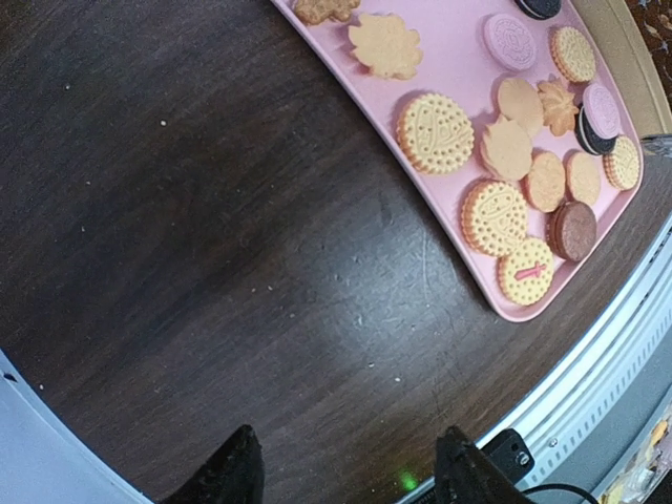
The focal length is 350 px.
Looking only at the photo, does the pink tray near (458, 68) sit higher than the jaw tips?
Yep

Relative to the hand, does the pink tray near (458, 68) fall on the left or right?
Right

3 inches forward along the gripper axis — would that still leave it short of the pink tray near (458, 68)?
Yep

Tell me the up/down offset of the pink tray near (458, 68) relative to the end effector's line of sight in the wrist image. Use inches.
4.7 inches up

